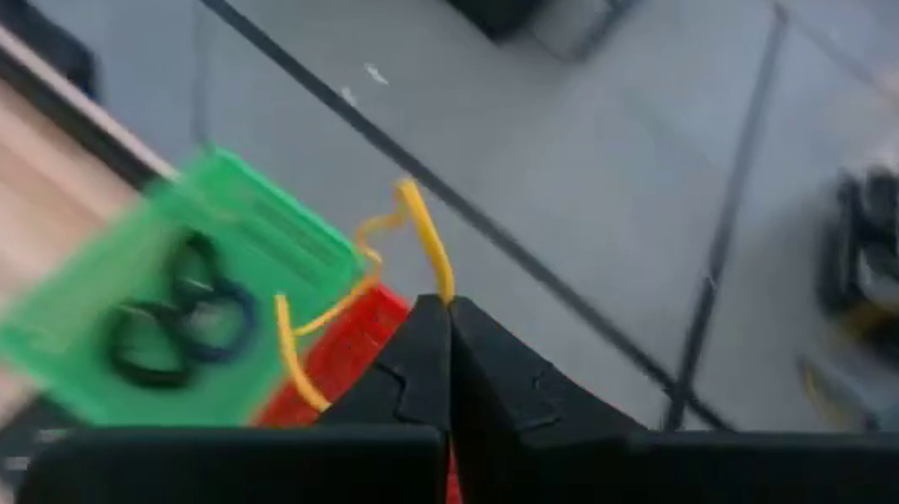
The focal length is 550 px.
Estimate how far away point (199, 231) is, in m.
0.34
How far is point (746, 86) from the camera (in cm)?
304.6
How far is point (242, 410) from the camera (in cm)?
30.4
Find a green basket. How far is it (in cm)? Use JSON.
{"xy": [290, 257], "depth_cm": 34.6}
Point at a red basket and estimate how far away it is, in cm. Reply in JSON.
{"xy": [355, 337], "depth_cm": 33.8}
